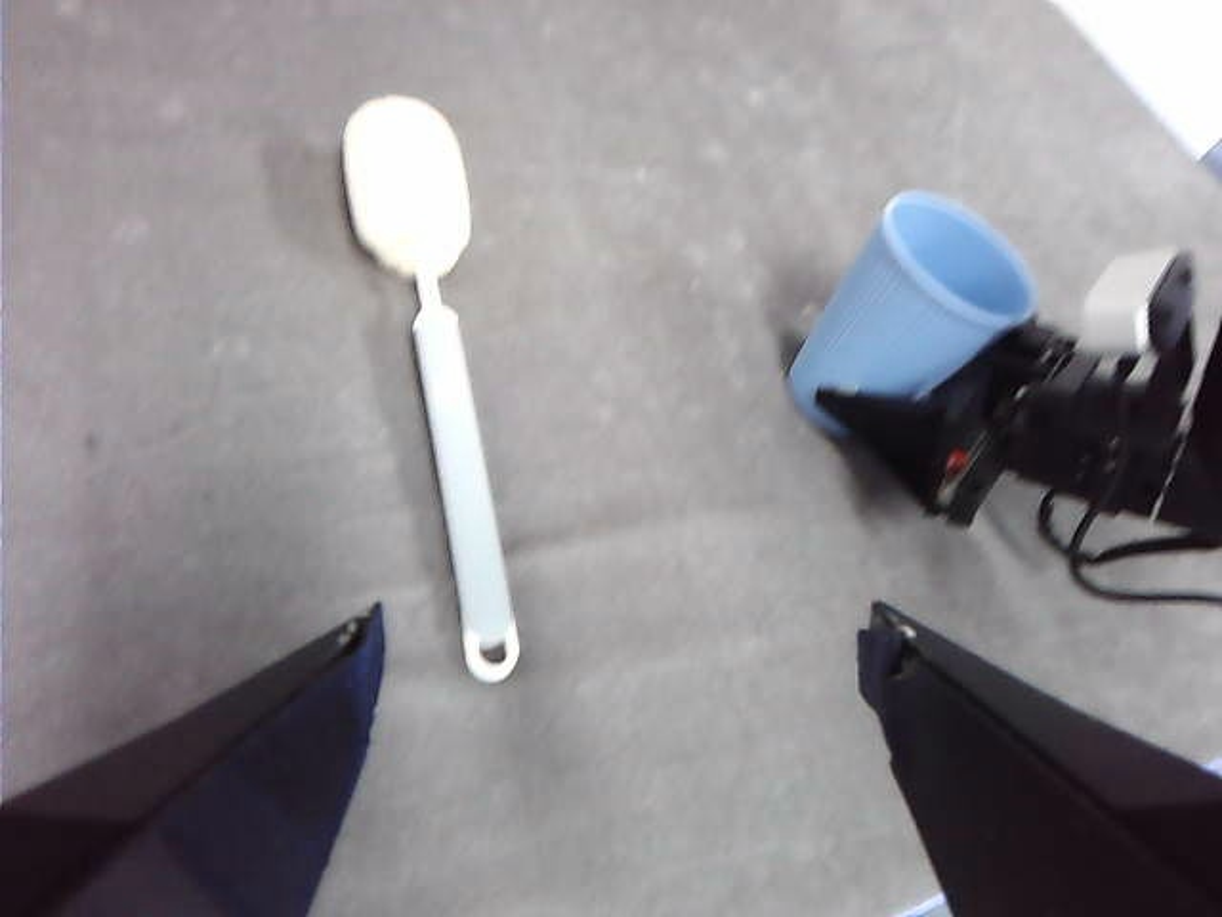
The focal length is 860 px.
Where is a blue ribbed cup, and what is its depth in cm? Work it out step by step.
Position in the image: (905, 314)
Edge pixels: (789, 382), (998, 231)
Size in pixels = √((998 − 789)² + (382 − 231)²) = 258 px
Actual size ≈ 12.1 cm
Depth = focal length × actual size / size in pixels = 860 × 12.1 / 258 = 40.3 cm
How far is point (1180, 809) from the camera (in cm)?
7.3
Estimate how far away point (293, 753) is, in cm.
10.2
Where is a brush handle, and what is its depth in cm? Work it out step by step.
Position in the image: (478, 558)
Edge pixels: (442, 494), (489, 487)
Size in pixels = √((489 − 442)² + (494 − 487)²) = 48 px
Actual size ≈ 1.9 cm
Depth = focal length × actual size / size in pixels = 860 × 1.9 / 48 = 34.0 cm
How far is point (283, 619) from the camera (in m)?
0.309
